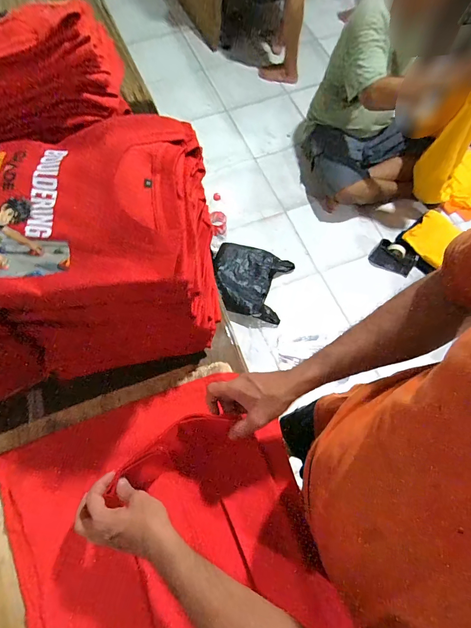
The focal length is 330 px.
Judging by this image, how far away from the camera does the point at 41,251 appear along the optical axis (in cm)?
41.8

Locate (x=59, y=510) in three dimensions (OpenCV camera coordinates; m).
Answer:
(-0.285, 0.318, 0.477)

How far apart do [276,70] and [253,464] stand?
2486 mm

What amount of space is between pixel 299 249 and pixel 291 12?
5.132 feet

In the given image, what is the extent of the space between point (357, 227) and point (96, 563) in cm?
181.4

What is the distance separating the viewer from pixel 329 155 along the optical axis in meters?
1.801

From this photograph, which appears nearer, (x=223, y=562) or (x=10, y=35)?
(x=223, y=562)

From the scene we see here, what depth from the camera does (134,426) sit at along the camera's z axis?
54.8cm

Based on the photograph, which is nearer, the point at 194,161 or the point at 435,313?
the point at 435,313

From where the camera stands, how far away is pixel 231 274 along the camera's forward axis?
1553mm

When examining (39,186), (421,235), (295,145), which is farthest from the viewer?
(295,145)

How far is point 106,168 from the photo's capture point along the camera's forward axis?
0.441m

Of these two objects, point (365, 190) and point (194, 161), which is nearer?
point (194, 161)

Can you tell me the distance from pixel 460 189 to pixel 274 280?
118.4 cm

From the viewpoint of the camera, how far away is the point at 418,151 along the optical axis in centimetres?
183.3

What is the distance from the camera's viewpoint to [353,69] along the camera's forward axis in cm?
154.4

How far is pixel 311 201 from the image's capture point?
71.98 inches

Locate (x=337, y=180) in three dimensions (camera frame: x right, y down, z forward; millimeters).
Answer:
(523, -657, 1819)

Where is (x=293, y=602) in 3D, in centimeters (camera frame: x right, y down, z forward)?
(8.0, 39.6, 39.1)

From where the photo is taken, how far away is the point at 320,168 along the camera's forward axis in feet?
5.946

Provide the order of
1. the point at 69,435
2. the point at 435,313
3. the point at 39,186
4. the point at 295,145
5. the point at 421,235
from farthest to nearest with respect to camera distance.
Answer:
the point at 295,145
the point at 421,235
the point at 69,435
the point at 39,186
the point at 435,313

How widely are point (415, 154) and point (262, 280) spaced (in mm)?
1042

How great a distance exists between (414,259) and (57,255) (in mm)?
1659
